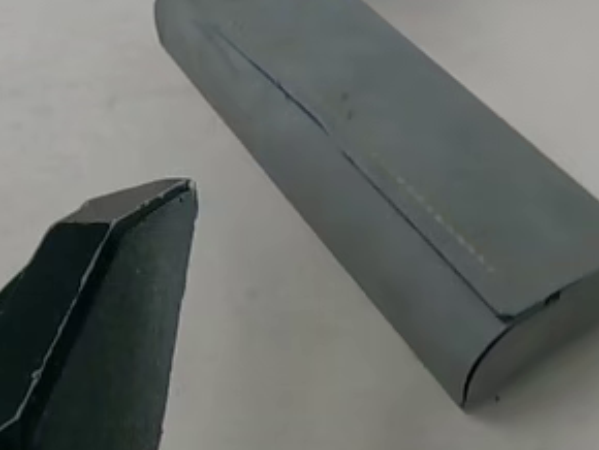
shallower of the spot at column 560, row 273 and the spot at column 11, row 347: The spot at column 11, row 347
depth of the spot at column 104, row 211: 0.086 m
the spot at column 116, row 226 depth estimate: 0.082 m
distance camera to the spot at column 343, row 56: 0.225 m
estimated depth of the spot at column 370, row 95: 0.212 m
the spot at column 372, row 261 camera depth: 0.191 m
